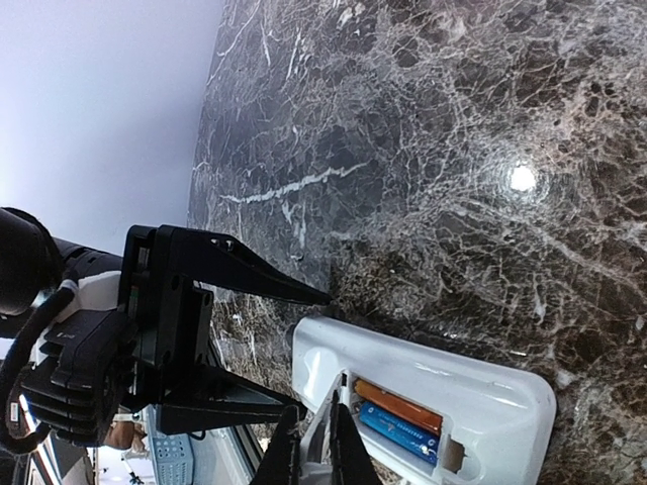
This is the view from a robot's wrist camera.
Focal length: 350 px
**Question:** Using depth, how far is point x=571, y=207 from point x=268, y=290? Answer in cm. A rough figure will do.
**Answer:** 13 centimetres.

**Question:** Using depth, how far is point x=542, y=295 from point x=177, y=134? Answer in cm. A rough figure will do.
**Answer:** 66 centimetres.

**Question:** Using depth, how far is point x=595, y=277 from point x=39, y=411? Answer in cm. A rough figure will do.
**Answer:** 15 centimetres.

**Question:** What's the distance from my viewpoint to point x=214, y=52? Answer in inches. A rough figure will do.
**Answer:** 22 inches.

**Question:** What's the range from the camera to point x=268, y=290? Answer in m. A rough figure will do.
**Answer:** 0.16 metres.

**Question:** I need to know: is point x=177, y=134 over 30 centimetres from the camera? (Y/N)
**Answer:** Y.

